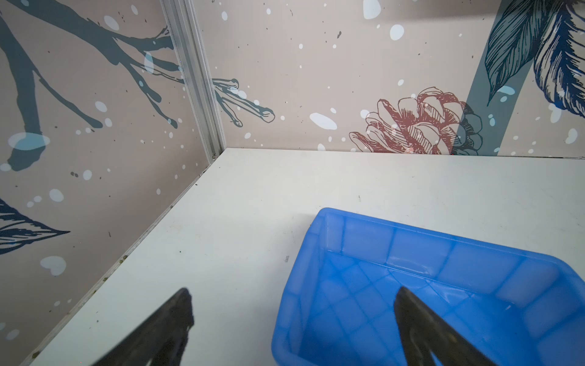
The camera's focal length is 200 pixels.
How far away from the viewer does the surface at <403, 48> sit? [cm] Around 38.3 centimeters.
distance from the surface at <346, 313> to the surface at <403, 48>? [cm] Around 42.4 centimeters.
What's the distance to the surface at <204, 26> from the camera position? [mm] Around 413 millimeters.
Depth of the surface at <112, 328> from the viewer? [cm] Around 19.6 centimeters.
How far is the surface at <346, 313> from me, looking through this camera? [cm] Around 19.0 centimeters.
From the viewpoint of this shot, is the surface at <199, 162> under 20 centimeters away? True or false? False.
